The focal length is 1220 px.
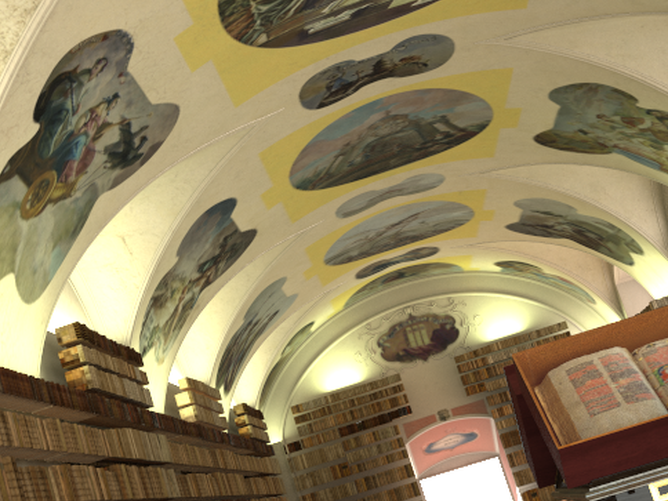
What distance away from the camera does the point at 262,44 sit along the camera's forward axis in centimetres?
1578

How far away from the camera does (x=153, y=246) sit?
19520 mm

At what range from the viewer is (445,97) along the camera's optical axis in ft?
67.9

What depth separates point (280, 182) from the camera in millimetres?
21805

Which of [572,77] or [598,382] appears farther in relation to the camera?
[572,77]

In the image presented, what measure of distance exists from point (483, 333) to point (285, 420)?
6528 millimetres

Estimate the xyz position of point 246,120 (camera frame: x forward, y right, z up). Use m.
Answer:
(17.95, -1.29, 1.90)

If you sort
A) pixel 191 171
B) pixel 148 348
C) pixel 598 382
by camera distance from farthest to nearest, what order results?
pixel 148 348
pixel 191 171
pixel 598 382

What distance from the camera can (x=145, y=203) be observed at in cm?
1882

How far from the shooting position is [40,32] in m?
11.7

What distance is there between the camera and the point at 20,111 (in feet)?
40.7

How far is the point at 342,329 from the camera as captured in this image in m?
37.6

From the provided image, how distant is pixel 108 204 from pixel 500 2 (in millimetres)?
5973

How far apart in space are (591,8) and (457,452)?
23898 mm

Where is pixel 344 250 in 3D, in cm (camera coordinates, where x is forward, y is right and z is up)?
(2994, 23, 0)

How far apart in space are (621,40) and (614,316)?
713 inches

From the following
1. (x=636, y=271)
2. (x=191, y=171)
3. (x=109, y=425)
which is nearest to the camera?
(x=109, y=425)

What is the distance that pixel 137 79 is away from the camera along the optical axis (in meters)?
14.2

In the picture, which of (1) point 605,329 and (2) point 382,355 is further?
(2) point 382,355

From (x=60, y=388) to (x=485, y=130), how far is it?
37.0 feet

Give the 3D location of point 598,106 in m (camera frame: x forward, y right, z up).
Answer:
(21.16, 4.42, 2.41)

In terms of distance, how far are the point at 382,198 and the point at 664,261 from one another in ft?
21.7
